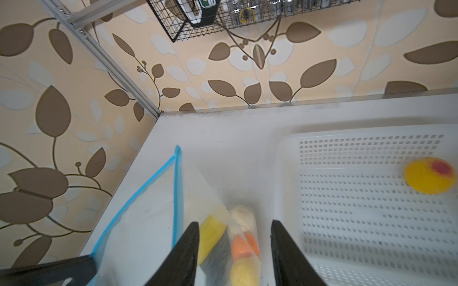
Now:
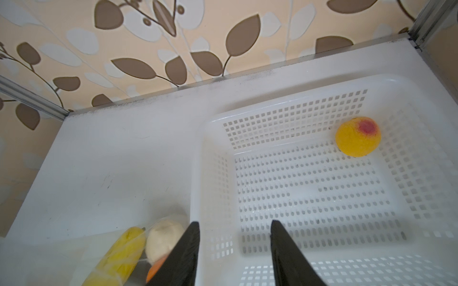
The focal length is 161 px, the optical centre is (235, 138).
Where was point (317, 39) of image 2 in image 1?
[388, 82]
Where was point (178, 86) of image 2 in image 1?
[249, 105]
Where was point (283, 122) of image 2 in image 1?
[352, 149]
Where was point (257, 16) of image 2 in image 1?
[334, 60]
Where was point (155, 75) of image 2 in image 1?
[235, 94]
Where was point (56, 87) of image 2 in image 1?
[161, 94]
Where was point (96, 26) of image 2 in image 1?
[208, 58]
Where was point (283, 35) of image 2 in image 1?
[356, 76]
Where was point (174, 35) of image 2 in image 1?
[261, 68]
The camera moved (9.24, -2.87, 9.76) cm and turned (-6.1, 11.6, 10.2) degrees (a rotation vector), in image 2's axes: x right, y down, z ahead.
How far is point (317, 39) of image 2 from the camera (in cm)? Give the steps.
In image 1: (388, 82)
Lens distortion: small, but non-square pixels can throw off triangulation
Estimated depth ~ 42.5 cm
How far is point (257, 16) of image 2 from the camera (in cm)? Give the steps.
In image 1: (334, 60)
Lens distortion: small, but non-square pixels can throw off triangulation
Estimated depth ~ 37.6 cm
